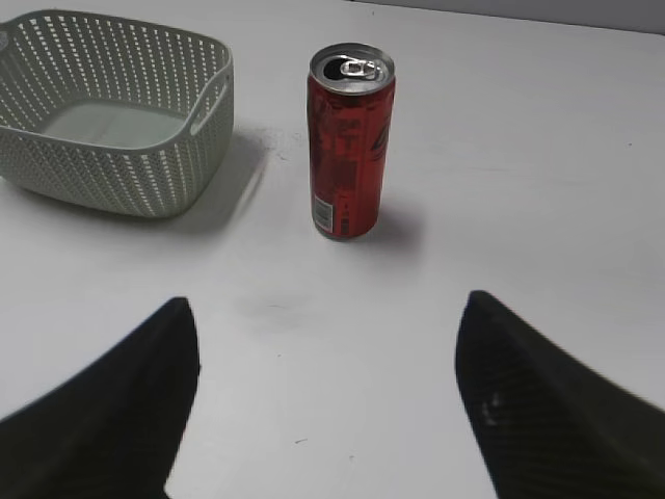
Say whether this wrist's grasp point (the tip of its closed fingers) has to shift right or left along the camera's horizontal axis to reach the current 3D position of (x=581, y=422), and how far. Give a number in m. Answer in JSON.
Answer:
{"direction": "right", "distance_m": 0.036}

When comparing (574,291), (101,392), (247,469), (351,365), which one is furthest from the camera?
(574,291)

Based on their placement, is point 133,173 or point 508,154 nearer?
point 133,173

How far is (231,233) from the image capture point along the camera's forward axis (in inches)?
15.79

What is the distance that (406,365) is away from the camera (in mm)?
331

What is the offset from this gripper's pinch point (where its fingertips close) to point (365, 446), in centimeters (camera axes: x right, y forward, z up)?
(1.9, 17.8, -10.0)

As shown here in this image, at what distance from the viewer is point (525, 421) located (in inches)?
3.53

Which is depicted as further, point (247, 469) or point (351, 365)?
point (351, 365)

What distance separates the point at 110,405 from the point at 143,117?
45.7 centimetres

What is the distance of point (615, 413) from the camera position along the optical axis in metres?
0.074

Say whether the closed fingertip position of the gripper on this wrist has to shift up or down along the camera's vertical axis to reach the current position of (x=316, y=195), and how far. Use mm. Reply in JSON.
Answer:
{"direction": "up", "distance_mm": 51}

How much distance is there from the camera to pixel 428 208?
1.376ft

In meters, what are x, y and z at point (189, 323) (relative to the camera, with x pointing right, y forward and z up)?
(-0.032, 0.111, -0.020)

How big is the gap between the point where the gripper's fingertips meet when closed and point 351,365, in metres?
0.219

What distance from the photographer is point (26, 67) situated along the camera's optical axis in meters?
0.446

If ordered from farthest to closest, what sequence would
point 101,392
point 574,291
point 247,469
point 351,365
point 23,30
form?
1. point 23,30
2. point 574,291
3. point 351,365
4. point 247,469
5. point 101,392

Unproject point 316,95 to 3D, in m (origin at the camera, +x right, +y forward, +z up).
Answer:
(-0.011, 0.304, 0.081)

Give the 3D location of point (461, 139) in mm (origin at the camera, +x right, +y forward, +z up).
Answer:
(118, 475, 84)

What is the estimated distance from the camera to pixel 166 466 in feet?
0.330

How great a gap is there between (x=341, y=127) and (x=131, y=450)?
9.87 inches

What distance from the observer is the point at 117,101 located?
494 millimetres

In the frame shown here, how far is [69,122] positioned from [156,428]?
1.521 feet

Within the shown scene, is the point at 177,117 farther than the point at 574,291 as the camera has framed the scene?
Yes

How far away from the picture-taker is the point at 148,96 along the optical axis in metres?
0.483

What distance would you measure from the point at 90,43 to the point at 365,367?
369mm

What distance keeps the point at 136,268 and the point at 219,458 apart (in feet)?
0.511

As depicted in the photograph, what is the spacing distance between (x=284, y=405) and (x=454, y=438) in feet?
0.339
